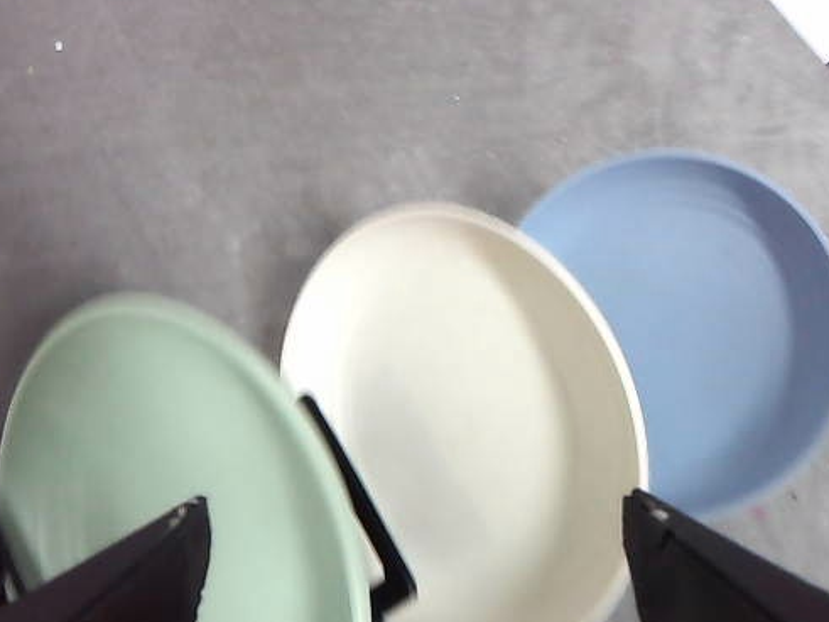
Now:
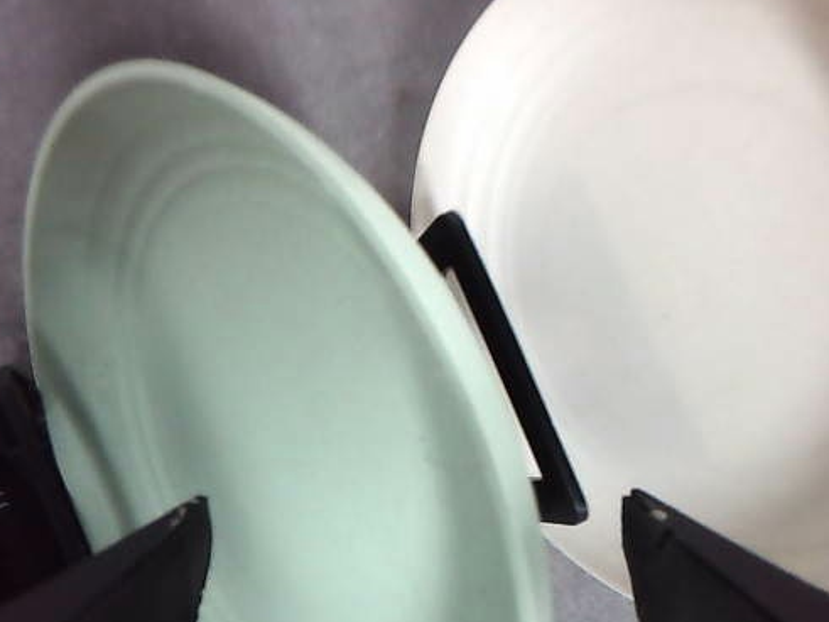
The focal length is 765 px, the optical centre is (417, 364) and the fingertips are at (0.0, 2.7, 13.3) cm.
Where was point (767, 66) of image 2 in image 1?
[480, 292]
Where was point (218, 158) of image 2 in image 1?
[159, 359]
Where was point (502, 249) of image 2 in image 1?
[345, 420]
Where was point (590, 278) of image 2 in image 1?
[404, 430]
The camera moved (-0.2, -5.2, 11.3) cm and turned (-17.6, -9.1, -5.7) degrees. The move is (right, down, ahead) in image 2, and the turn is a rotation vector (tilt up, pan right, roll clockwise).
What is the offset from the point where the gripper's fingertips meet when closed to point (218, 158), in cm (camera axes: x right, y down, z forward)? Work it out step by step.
Same point in image 1: (159, 359)
Lens distortion: small
With the camera's turn undone = (159, 359) rotated by (17.6, 9.1, 5.7) degrees = (293, 100)
Parallax in x = 293 − 218 = 75 px
Pixels from centre = 293 − 417 = -124 px
Depth = (focal length × move right − pixels from centre × move ahead) / parallax = (765 × (-0.2) − (-124) × 11.3) / 75 = (-153 − (-1401.2)) / 75 = 1248.2 / 75 = 16.6 cm
Right of the camera = (x − centre x) × depth / focal length = (218 − 417) × 16.6 / 765 = -4.3 cm
Down from the camera = (y − centre y) × depth / focal length = (158 − 364) × 16.6 / 765 = -4.5 cm
Offset = (right, down, depth) − fingertips = (-4.3, -4.5, 16.6) − (0.0, 2.7, 13.3) = (-4.3, -7.2, 3.3) cm
Is that point where the fingertips would close? no
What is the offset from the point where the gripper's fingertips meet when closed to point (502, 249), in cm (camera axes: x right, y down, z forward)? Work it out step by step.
Same point in image 1: (345, 420)
Lens distortion: small
With the camera's turn undone = (345, 420) rotated by (17.6, 9.1, 5.7) degrees = (474, 180)
Parallax in y = 180 − 249 = -69 px
Pixels from centre = 180 − 364 = -184 px
Depth = (focal length × move down − pixels from centre × move ahead) / parallax = (765 × (-5.2) − (-184) × 11.3) / (-69) = (-3978 − (-2079.2)) / (-69) = -1898.8 / (-69) = 27.5 cm
Right of the camera = (x − centre x) × depth / focal length = (502 − 417) × 27.5 / 765 = 3.1 cm
Down from the camera = (y − centre y) × depth / focal length = (249 − 364) × 27.5 / 765 = -4.1 cm
Offset = (right, down, depth) − fingertips = (3.1, -4.1, 27.5) − (0.0, 2.7, 13.3) = (3.1, -6.8, 14.2) cm
Is that point where the fingertips would close? no
